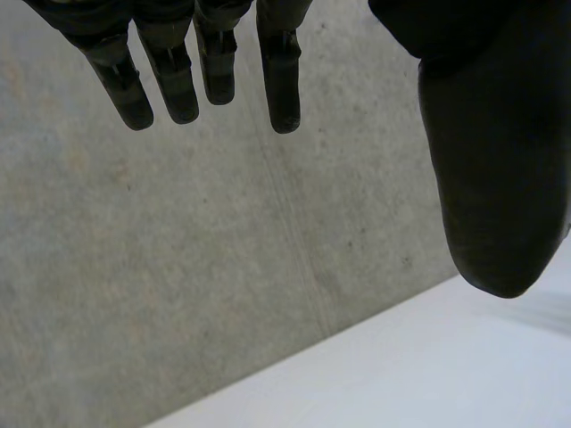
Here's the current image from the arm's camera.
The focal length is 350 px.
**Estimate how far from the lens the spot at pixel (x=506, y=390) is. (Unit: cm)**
41.3

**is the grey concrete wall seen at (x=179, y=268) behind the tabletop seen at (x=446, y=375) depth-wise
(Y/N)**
Y

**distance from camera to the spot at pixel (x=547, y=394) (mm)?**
390

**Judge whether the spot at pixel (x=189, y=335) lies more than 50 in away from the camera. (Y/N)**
N

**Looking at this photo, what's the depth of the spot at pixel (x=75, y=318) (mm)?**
541

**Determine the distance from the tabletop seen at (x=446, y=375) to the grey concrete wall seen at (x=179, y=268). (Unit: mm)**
432

